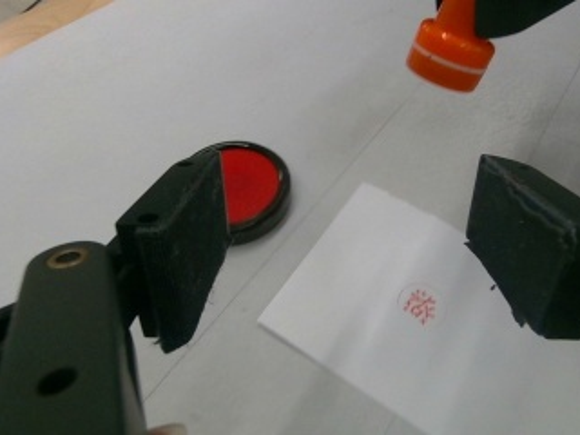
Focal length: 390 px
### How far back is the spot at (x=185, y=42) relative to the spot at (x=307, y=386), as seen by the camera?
16.4 centimetres.

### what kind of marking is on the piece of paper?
there's a small round mark with red strokes inside a thin circle.

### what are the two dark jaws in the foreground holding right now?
nothing, they're open with a gap between them.

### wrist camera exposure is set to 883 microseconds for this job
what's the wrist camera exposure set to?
it's set to 883 microseconds.

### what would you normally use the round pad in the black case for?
it's normally used for putting ink on a stamp.

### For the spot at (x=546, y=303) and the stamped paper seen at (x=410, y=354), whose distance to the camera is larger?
The stamped paper seen at (x=410, y=354).

